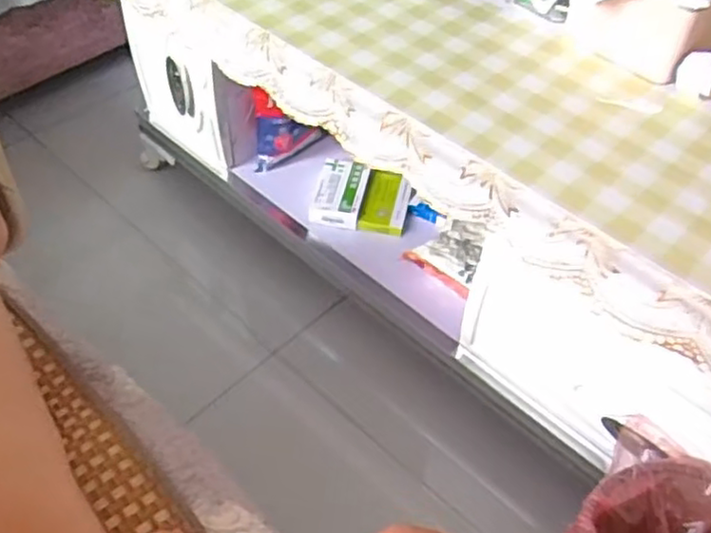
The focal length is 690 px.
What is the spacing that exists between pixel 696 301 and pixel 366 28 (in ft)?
1.75

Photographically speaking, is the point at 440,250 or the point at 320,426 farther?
the point at 320,426

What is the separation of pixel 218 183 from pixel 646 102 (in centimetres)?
76.7

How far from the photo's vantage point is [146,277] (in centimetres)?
258.2

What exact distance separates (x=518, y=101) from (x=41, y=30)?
1.14 metres

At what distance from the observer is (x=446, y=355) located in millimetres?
1074

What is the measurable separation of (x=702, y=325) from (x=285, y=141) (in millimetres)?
784

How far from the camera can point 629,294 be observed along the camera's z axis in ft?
2.27

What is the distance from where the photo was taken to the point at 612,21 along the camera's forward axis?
84.7 centimetres

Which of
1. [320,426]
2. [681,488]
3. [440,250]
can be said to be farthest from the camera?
[320,426]

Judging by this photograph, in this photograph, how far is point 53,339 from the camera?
68.2 centimetres

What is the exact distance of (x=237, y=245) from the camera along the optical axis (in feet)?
5.14

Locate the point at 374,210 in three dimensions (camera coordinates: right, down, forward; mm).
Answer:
(33, -94, 1149)

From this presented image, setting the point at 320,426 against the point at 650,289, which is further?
the point at 320,426

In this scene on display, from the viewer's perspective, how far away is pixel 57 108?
5.439 feet

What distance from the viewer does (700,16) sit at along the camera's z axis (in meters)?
0.78

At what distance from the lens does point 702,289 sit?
624 mm

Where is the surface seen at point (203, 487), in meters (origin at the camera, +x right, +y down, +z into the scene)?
(-0.124, 0.181, 0.563)

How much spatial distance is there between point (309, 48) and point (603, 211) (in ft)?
1.36

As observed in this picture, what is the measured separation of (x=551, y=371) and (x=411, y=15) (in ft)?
1.69

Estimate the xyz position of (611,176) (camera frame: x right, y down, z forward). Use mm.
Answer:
(270, -95, 725)

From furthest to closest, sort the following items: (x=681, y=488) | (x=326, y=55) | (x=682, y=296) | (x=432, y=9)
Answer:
(x=432, y=9), (x=326, y=55), (x=681, y=488), (x=682, y=296)

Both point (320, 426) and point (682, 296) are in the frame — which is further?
point (320, 426)
